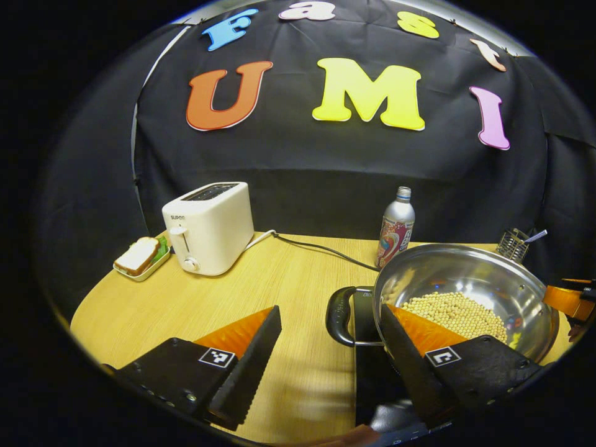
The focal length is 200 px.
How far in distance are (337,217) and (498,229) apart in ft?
2.03

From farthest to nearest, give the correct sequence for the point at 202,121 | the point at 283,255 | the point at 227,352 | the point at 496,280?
the point at 202,121 > the point at 283,255 > the point at 496,280 > the point at 227,352

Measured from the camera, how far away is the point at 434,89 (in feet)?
1.28

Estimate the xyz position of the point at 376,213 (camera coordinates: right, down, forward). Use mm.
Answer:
(246, -35, 588)

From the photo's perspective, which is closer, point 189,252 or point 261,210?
point 189,252

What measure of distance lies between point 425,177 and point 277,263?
1.694 ft

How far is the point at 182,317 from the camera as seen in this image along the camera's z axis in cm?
25.4

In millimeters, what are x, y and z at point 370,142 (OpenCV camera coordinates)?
(203, -275, 513)

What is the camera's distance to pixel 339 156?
21.31 inches

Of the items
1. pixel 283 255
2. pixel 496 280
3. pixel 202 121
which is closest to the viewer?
pixel 496 280

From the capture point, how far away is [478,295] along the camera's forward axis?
17.7cm

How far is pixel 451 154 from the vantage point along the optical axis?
452 mm

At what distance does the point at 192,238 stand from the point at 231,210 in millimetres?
105

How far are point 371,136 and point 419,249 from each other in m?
0.45

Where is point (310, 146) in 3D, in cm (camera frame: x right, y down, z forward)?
(2.8, -25.4, 54.2)

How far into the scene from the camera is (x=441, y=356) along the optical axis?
0.166ft

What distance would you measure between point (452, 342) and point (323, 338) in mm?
197

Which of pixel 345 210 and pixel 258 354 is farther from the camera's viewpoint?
pixel 345 210

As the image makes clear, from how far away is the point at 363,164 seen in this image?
0.54 m

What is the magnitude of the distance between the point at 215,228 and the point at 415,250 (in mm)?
318

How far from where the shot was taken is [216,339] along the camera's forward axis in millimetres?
91

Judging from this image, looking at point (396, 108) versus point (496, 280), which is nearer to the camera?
point (496, 280)

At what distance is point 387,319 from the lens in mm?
113
